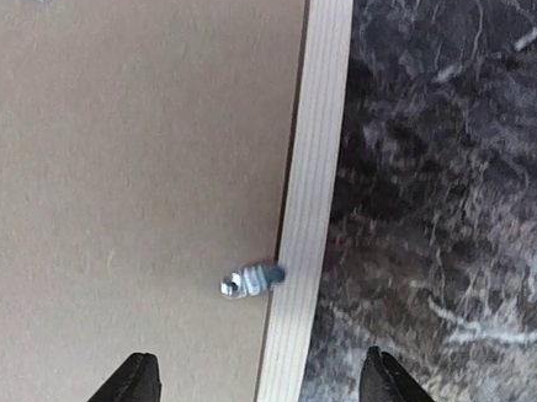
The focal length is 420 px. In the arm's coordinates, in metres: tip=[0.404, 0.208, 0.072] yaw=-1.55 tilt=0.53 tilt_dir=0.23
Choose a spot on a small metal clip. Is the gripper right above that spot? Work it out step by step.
Small metal clip: pixel (251, 282)
Spot straight below the gripper: (279, 313)
Offset right in the picture ~ -0.009 m
Offset up in the picture ~ 0.012 m
Picture right, in the arm's axes = (cos(yaw), sin(yaw)) = (cos(-1.55), sin(-1.55)) = (0.021, -1.000)
Picture up, in the arm's axes = (-sin(yaw), cos(yaw)) = (1.000, 0.021)
Move = offset right * picture right + offset up * picture up = -0.009 * (0.021, -1.000) + 0.012 * (1.000, 0.021) = (0.012, 0.009) m
Goal = tip + move = (0.404, 0.208) + (0.012, 0.009) = (0.416, 0.217) m
Length of the move = sqrt(0.012**2 + 0.009**2) = 0.015 m
Lined up (within 0.02 m)? 0.015 < 0.02, so yes
